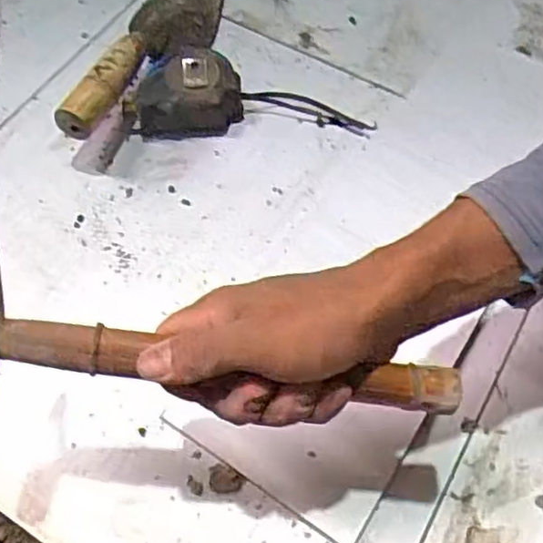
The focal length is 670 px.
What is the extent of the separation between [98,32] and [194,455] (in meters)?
0.476

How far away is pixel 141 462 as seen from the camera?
49.5 cm

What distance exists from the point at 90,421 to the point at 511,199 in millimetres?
339

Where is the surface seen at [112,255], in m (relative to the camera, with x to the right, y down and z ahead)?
(-0.137, -0.014, 0.575)

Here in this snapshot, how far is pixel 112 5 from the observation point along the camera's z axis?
732 mm

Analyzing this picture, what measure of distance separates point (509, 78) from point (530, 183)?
14.63 inches

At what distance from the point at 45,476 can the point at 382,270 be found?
299mm

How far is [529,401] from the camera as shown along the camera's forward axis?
0.523 m

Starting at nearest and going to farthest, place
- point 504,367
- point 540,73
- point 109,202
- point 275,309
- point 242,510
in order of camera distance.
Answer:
point 275,309, point 242,510, point 504,367, point 109,202, point 540,73

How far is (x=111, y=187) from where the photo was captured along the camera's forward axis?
61.4 cm

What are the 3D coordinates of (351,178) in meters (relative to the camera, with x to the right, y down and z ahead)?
(0.074, -0.087, 0.621)

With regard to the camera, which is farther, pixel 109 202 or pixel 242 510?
pixel 109 202

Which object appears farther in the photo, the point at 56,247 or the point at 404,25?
the point at 404,25

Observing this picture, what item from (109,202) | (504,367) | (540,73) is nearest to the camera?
(504,367)

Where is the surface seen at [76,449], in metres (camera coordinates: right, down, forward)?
(-0.145, 0.132, 0.499)

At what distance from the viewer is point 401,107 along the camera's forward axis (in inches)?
26.26

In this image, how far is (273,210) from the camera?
0.602m

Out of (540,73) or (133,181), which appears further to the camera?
(540,73)

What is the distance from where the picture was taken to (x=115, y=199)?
607mm

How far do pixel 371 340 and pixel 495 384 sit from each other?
0.221 meters

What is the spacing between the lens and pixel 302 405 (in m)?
0.360

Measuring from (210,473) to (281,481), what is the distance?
51 millimetres

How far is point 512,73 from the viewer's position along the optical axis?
69.2 centimetres
